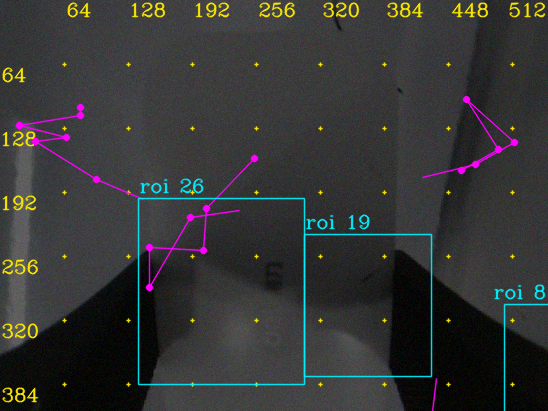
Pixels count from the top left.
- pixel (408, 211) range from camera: 11.2 inches
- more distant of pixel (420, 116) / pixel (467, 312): pixel (420, 116)
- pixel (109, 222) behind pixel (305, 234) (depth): 7.2 inches
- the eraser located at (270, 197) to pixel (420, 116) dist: 7.9 inches
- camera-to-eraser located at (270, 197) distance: 4.0 inches
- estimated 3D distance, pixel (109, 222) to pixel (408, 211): 8.0 inches
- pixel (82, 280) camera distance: 11.5 inches
